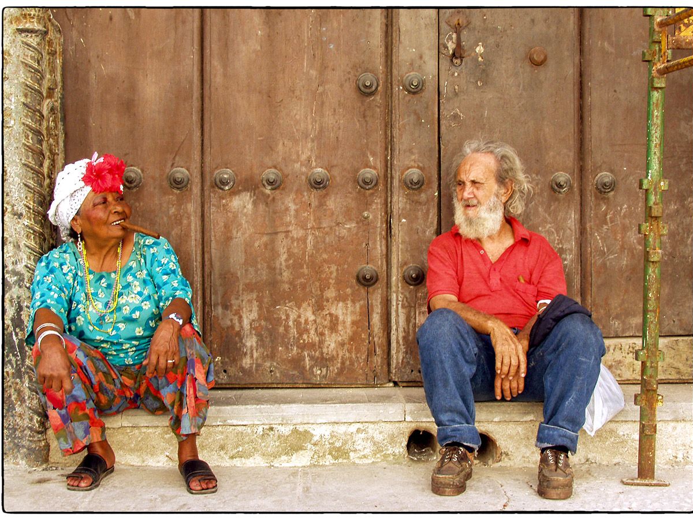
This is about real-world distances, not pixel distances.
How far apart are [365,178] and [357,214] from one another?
151mm

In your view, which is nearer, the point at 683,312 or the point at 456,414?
the point at 456,414

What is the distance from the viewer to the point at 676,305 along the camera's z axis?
10.3 feet

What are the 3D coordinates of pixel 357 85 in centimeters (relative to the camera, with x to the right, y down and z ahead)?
(4, -69, 300)

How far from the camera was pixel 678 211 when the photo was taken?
3.11 meters

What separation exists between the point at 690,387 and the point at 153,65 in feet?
8.22

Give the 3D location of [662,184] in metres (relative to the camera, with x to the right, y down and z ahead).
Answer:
(1.01, -0.24, 2.41)

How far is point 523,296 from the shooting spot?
2.77 meters

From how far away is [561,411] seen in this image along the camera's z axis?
244 centimetres

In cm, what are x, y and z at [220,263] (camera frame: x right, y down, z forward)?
(-50, 2, 303)

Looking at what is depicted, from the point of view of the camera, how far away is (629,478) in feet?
8.56

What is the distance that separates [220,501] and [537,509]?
100 centimetres

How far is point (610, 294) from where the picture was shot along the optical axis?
10.1 ft

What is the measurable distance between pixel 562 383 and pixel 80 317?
1.68 metres

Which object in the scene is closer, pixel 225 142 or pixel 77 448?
pixel 77 448

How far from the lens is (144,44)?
2.97 metres

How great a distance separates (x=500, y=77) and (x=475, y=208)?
59cm

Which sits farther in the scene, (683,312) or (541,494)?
(683,312)

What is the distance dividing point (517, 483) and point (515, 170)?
115 cm

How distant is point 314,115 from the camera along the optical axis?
9.88ft

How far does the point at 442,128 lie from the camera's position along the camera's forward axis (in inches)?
119
